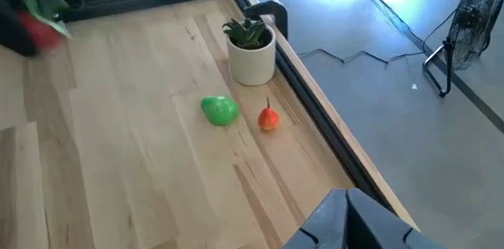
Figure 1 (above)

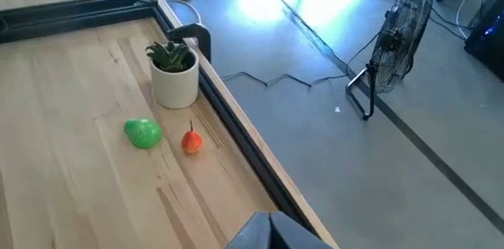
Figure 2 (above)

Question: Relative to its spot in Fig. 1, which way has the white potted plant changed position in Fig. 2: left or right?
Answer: left

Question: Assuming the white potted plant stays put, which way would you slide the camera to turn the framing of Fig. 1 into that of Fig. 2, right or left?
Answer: right

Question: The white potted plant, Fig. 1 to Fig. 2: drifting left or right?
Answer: left

